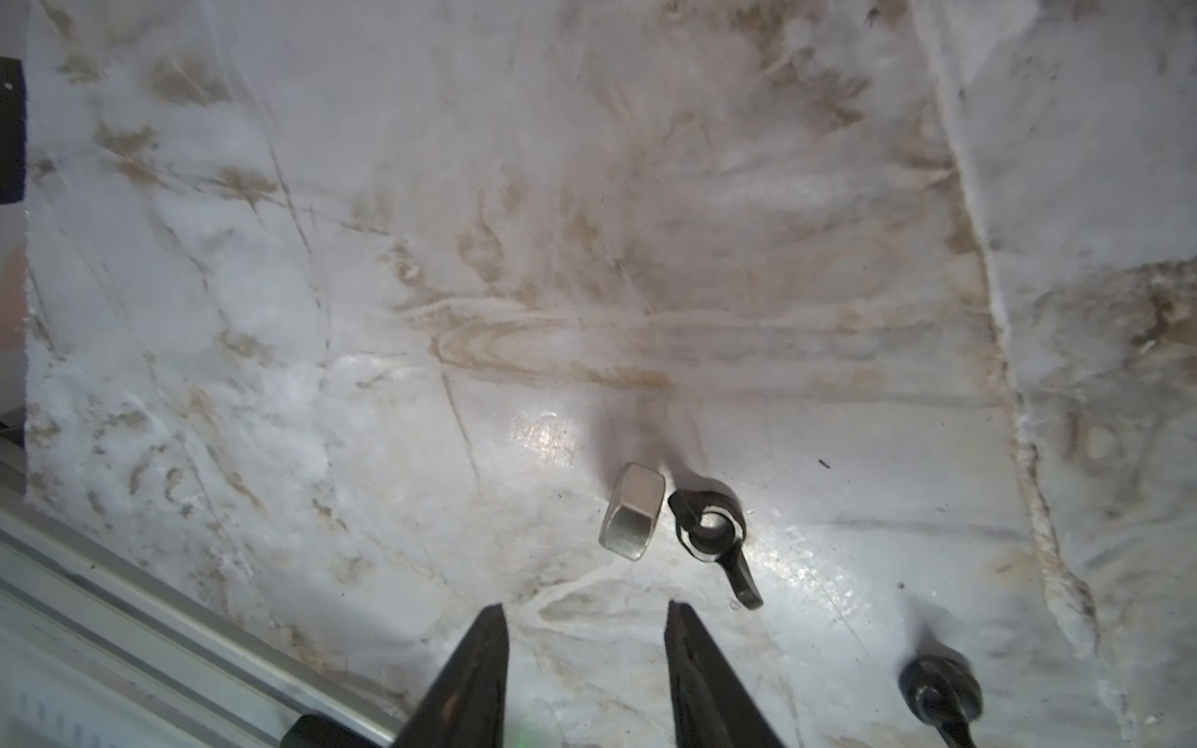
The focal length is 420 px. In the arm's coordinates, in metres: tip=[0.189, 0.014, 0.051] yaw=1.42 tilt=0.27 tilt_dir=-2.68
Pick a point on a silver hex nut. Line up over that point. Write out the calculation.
Silver hex nut: at (631, 512)
Spot straight below the gripper: (609, 519)
Gap right in the image: about 0.008 m
Gap up in the image: about 0.015 m
Image right, in the arm's axes = (cos(yaw), sin(yaw)) = (cos(1.42), sin(1.42)) = (0.150, 0.989)
Image up, in the arm's axes = (-sin(yaw), cos(yaw)) = (-0.989, 0.150)
Move = gap right * image right + gap up * image up = 0.008 * (0.150, 0.989) + 0.015 * (-0.989, 0.150) = (-0.014, 0.010) m
New position = tip + move = (0.189, 0.014) + (-0.014, 0.010) = (0.175, 0.024) m
Length of the move = sqrt((-0.014)^2 + 0.010^2) = 0.017 m
Already lined up (within 0.02 m)? 0.017 < 0.02, so yes
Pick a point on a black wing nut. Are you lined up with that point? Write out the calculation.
Black wing nut: at (709, 527)
Spot straight below the gripper: (609, 519)
Gap right in the image: about 0.032 m
Gap up in the image: about 0.003 m
Image right, in the arm's axes = (cos(yaw), sin(yaw)) = (cos(1.42), sin(1.42)) = (0.150, 0.989)
Image up, in the arm's axes = (-sin(yaw), cos(yaw)) = (-0.989, 0.150)
Move = gap right * image right + gap up * image up = 0.032 * (0.150, 0.989) + 0.003 * (-0.989, 0.150) = (0.002, 0.032) m
New position = tip + move = (0.189, 0.014) + (0.002, 0.032) = (0.191, 0.046) m
Length of the move = sqrt(0.002^2 + 0.032^2) = 0.032 m
Lined up (within 0.02 m)? 0.032 >= 0.02, so no
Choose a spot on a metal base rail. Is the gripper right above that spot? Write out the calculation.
Metal base rail: at (129, 608)
Spot straight below the gripper: (609, 519)
Gap right in the image: about -0.224 m
Gap up in the image: about -0.064 m
Image right, in the arm's axes = (cos(yaw), sin(yaw)) = (cos(1.42), sin(1.42)) = (0.150, 0.989)
Image up, in the arm's axes = (-sin(yaw), cos(yaw)) = (-0.989, 0.150)
Move = gap right * image right + gap up * image up = -0.224 * (0.150, 0.989) + (-0.064) * (-0.989, 0.150) = (0.030, -0.231) m
New position = tip + move = (0.189, 0.014) + (0.030, -0.231) = (0.219, -0.217) m
Length of the move = sqrt(0.030^2 + (-0.231)^2) = 0.233 m
Lined up (within 0.02 m)? 0.233 >= 0.02, so no
